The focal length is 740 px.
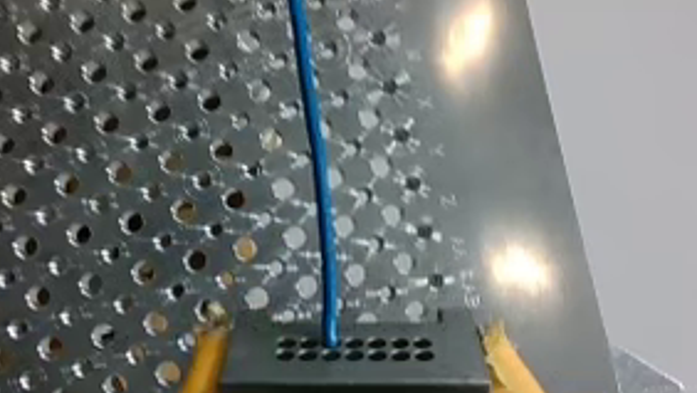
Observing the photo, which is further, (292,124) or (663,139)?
(663,139)

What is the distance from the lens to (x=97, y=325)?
28.1cm

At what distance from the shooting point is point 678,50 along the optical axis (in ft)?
1.044

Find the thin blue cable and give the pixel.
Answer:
[315,127]

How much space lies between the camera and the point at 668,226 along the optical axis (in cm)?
31.6

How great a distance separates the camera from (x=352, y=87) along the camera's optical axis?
29.8cm

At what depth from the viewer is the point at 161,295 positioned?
0.932 ft

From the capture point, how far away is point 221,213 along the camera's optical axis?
28.9 cm

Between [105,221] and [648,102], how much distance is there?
226mm

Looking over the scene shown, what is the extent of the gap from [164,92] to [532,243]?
157mm

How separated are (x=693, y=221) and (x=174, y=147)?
0.217 meters

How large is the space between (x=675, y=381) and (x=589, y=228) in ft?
0.248

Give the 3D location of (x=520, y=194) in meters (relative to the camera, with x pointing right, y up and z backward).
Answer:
(0.069, 0.001, -0.299)

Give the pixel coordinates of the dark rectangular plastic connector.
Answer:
(357, 364)

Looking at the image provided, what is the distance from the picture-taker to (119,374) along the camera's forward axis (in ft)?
0.917

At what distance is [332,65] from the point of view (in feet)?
0.977

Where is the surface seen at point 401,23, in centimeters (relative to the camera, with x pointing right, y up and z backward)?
(2.1, 6.8, -30.2)

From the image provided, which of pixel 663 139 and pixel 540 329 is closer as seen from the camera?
pixel 540 329
